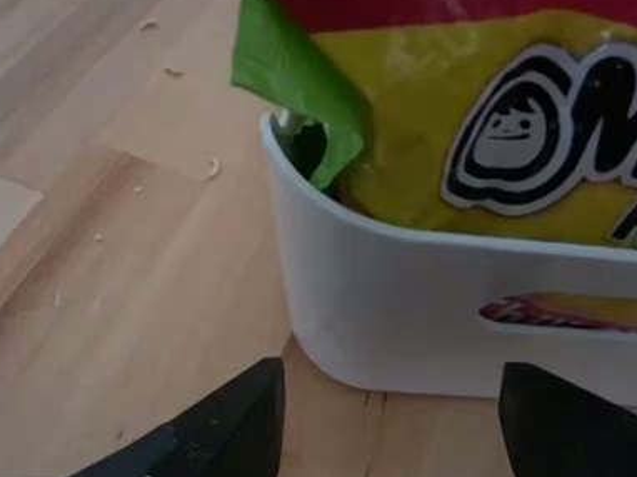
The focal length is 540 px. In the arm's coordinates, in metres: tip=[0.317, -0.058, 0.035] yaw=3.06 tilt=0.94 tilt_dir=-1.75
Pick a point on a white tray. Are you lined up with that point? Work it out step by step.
White tray: pixel (389, 286)
Going straight down, the gripper lands at: (401, 387)
Offset right in the picture ≈ -0.006 m
Offset up in the picture ≈ 0.005 m
Picture right, in the arm's axes = (cos(yaw), sin(yaw)) = (cos(3.06), sin(3.06)) = (-0.997, 0.082)
Picture up, in the arm's axes = (-sin(yaw), cos(yaw)) = (-0.082, -0.997)
Move = offset right * picture right + offset up * picture up = -0.006 * (-0.997, 0.082) + 0.005 * (-0.082, -0.997) = (0.006, -0.005) m
Goal = tip + move = (0.317, -0.058) + (0.006, -0.005) = (0.323, -0.063) m
Length of the move = sqrt(0.006^2 + (-0.005)^2) = 0.008 m
Lined up (within 0.02 m)? 0.008 < 0.02, so yes
